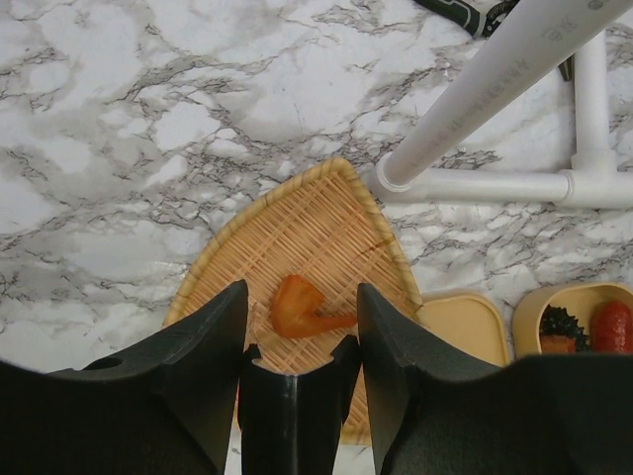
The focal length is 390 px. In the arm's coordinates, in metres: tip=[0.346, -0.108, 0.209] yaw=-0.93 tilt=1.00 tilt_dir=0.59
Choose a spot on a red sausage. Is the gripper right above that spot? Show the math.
Red sausage: at (611, 324)
Going straight down, the gripper lands at: (293, 291)
Error right in the image: about 0.272 m
Error up in the image: about -0.028 m
Image right, in the arm's axes = (cos(yaw), sin(yaw)) = (cos(-0.93), sin(-0.93)) = (0.598, -0.802)
Image up, in the arm's axes = (-sin(yaw), cos(yaw)) = (0.802, 0.598)
Move = error right * image right + error up * image up = 0.272 * (0.598, -0.802) + (-0.028) * (0.802, 0.598) = (0.140, -0.235) m
Target = tip + move = (0.346, -0.108) + (0.140, -0.235) = (0.486, -0.343) m
Distance to move = sqrt(0.140^2 + (-0.235)^2) = 0.274 m
Lined up (within 0.02 m)? 0.274 >= 0.02, so no
